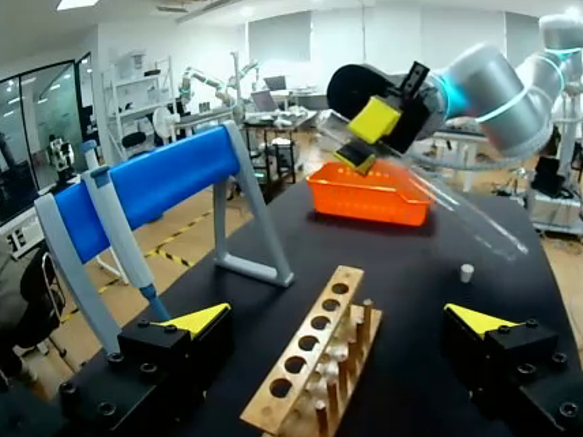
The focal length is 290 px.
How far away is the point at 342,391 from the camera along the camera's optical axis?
0.287 m

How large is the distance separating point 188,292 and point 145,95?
15.634 feet

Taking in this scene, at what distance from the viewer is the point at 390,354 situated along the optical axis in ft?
1.105

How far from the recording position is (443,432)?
22.0cm

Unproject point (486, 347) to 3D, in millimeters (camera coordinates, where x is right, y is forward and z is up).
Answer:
(51, 59, -36)

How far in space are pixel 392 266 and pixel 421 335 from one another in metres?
0.166

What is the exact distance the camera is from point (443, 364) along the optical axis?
30.2 centimetres

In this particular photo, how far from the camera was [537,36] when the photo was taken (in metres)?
2.825

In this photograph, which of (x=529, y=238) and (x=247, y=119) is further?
(x=247, y=119)

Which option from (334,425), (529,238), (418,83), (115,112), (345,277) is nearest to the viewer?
(418,83)

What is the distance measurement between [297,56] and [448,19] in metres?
3.029

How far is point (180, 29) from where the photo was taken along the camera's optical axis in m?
4.200

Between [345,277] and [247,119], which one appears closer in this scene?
[345,277]

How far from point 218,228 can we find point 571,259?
222.4cm

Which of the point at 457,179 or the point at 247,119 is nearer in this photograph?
the point at 247,119

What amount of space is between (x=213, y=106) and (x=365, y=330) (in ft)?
15.268

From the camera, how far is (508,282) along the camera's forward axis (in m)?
0.399

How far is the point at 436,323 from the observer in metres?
0.366

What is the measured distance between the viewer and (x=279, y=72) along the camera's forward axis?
5513 mm

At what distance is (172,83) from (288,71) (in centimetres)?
241.7

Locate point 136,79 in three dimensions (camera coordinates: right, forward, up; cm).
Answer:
(-248.5, 365.2, 206.4)

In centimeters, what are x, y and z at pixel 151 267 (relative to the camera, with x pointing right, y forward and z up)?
(-99.7, 186.7, -35.0)

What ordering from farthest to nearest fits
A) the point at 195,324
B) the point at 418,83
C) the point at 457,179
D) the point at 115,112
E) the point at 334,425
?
the point at 115,112, the point at 457,179, the point at 334,425, the point at 418,83, the point at 195,324
